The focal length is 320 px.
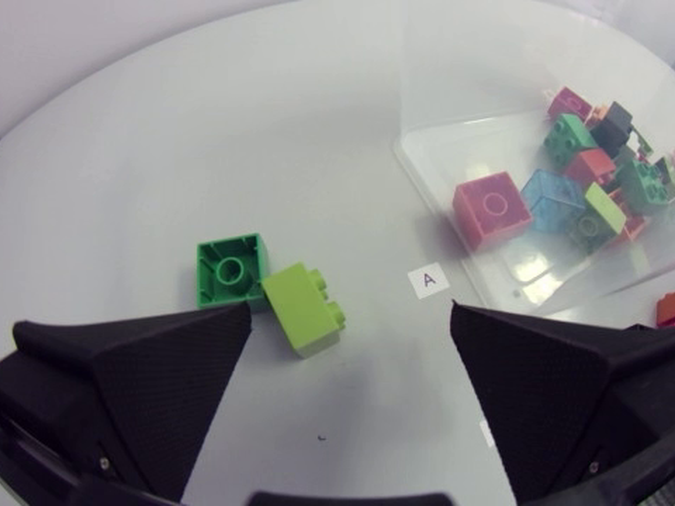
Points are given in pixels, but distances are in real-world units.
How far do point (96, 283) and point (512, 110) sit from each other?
320 millimetres

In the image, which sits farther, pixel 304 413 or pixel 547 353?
pixel 304 413

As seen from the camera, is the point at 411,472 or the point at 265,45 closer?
the point at 411,472

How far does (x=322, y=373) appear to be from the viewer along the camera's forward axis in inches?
5.48

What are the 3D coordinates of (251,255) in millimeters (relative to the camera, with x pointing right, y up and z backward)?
(-42, -1, -152)

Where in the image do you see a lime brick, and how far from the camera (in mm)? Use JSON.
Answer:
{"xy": [303, 305], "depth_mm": 121}

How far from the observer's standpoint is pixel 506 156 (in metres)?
0.190

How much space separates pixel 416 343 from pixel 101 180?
0.244m

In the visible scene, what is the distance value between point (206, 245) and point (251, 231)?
33mm

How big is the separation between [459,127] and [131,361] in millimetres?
223

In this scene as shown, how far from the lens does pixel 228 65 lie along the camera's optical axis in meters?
0.243

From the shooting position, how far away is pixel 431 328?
5.75 inches

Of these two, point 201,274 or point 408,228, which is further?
point 408,228

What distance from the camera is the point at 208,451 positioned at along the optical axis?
0.122 meters

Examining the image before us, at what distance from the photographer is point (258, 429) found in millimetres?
128

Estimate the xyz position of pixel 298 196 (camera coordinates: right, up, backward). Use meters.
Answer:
(-0.022, 0.032, -0.179)

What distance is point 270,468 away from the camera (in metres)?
0.120

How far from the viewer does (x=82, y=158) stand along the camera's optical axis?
205 mm

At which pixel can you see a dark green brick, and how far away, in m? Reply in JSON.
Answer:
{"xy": [229, 270], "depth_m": 0.144}
